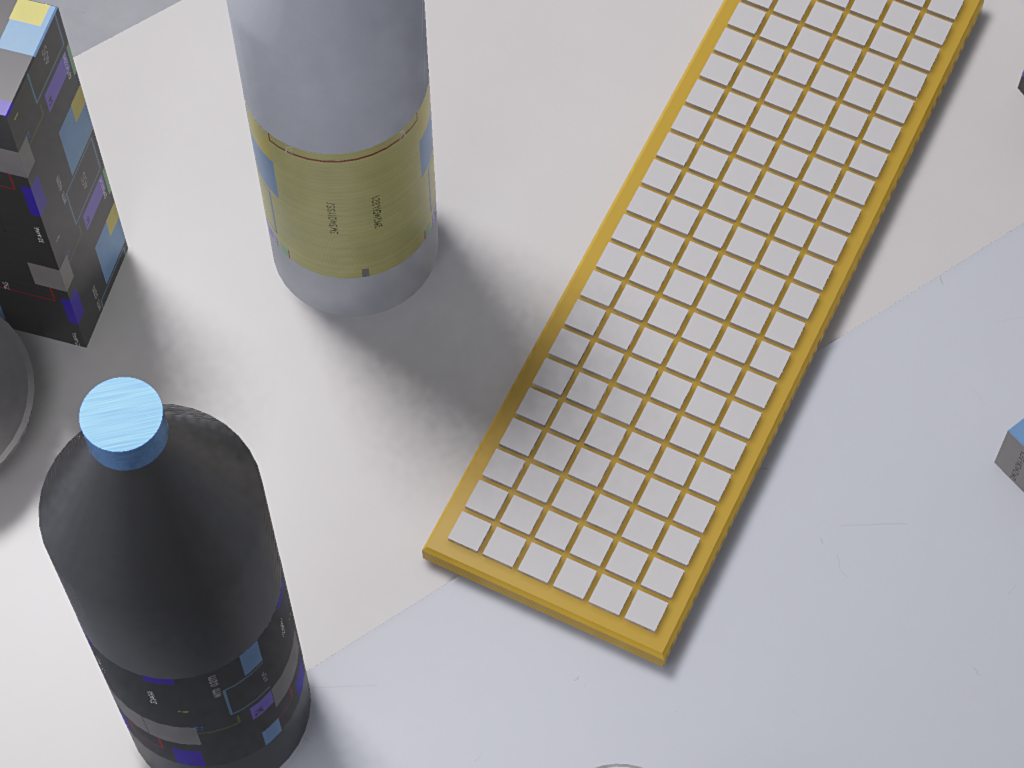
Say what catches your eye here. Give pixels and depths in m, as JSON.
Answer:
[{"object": "bottle", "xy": [177, 581], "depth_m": 0.880}]

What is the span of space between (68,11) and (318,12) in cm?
125.4

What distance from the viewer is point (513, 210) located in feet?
4.063

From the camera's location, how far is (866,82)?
1.256 metres

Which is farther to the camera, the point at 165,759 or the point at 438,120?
the point at 438,120

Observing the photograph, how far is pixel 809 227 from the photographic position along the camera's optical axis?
1.214 metres

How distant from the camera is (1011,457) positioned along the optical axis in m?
1.150

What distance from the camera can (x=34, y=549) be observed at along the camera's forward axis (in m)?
1.149

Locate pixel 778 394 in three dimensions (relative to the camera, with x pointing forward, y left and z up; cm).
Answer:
(117.2, -13.5, -0.5)

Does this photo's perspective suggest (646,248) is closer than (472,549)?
No

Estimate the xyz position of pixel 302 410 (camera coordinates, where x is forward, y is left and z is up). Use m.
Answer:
(1.184, 0.107, -0.014)

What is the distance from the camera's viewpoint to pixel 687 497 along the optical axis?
3.749ft

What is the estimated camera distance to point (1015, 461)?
1149mm

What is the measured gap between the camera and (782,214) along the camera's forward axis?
1.221 m

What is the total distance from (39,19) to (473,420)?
30.1cm

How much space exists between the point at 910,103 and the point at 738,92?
9.3 centimetres

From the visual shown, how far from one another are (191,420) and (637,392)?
1.111 feet

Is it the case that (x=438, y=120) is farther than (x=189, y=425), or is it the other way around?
(x=438, y=120)
